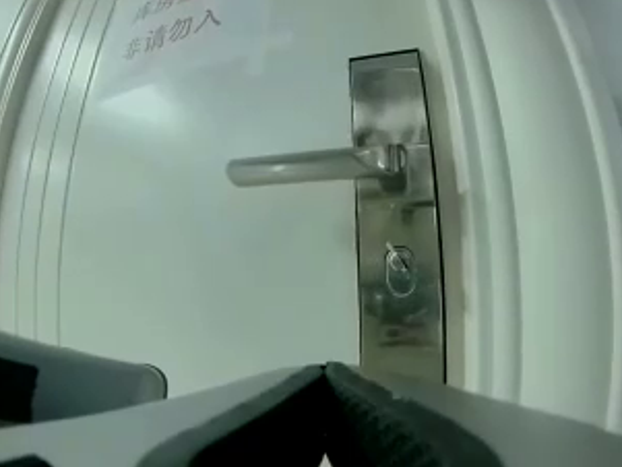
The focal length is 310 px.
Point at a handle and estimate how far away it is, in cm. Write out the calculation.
Position in the image: (341, 164)
Endpoints: (228, 171), (403, 160)
Span in the image = sqrt((403 - 228)^2 + (171 - 160)^2) = 175 px
Real span: about 12.7 cm
Distance = focal length * real span / span in the image = 310 * 12.7 / 175 = 22.5 cm
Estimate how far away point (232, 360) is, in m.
0.273
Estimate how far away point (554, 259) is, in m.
0.178
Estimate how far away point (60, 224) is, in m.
0.381
